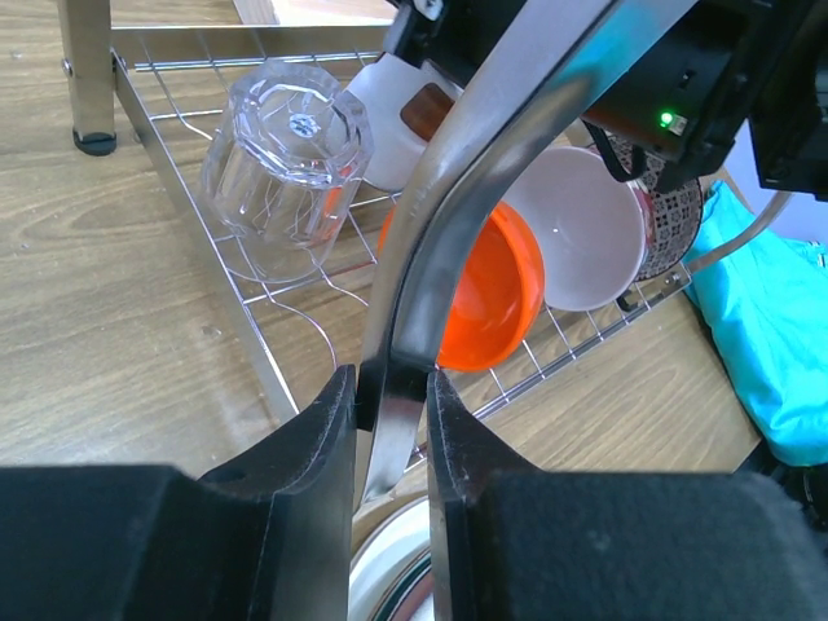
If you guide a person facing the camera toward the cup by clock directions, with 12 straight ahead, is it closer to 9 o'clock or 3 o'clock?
3 o'clock
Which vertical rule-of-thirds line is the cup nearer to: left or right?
left
